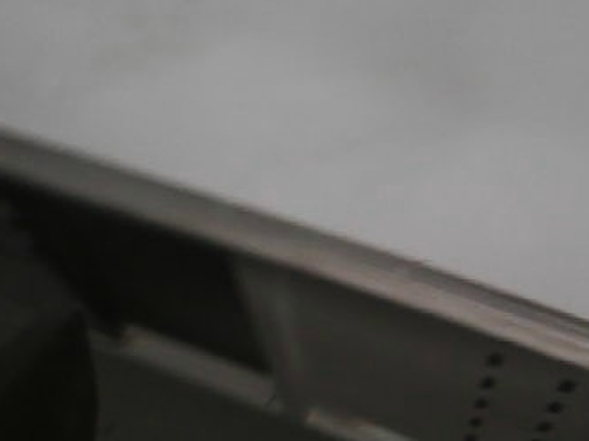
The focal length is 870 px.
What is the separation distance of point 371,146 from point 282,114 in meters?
0.036

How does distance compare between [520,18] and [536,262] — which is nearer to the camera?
[520,18]

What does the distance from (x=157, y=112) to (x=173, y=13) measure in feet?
0.133

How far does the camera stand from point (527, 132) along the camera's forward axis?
0.981ft

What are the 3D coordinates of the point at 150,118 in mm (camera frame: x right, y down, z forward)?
(-57, -41, 346)

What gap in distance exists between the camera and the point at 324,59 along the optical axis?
31.4cm

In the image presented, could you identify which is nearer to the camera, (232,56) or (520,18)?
(520,18)

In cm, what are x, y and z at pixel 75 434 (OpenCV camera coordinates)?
(-2.6, 2.5, 11.0)

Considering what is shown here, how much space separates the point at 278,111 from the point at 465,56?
0.074 metres

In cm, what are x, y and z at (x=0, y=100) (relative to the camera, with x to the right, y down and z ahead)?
(-12.0, -5.0, 36.6)

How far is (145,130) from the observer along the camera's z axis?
0.349 m

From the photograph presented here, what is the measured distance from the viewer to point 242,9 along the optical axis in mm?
318

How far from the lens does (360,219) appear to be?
1.090 ft

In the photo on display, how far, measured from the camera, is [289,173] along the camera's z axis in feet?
1.099

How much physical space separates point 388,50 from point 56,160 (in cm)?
15.0

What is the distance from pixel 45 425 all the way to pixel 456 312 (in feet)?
0.816

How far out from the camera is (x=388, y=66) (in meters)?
0.307

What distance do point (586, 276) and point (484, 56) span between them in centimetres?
8.8

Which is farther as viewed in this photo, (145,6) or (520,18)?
(145,6)

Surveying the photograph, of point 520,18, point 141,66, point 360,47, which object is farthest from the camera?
point 141,66

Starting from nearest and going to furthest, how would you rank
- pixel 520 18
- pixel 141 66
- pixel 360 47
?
1. pixel 520 18
2. pixel 360 47
3. pixel 141 66

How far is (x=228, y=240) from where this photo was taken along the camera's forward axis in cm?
35.5

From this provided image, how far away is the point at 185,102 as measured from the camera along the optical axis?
13.34 inches
